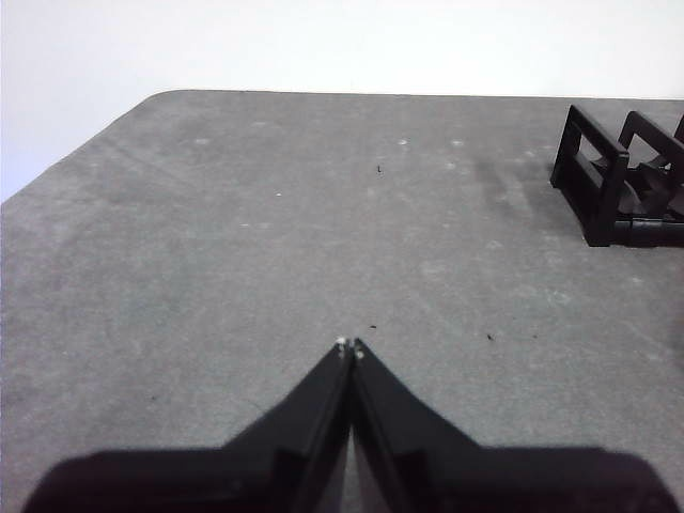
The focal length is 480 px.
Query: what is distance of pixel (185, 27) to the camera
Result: Approx. 27.8 in.
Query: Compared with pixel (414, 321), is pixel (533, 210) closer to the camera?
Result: No.
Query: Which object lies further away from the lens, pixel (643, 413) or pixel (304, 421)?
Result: Pixel (643, 413).
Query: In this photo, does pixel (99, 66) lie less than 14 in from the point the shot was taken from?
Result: No.
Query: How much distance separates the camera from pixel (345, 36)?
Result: Approx. 27.8 in.
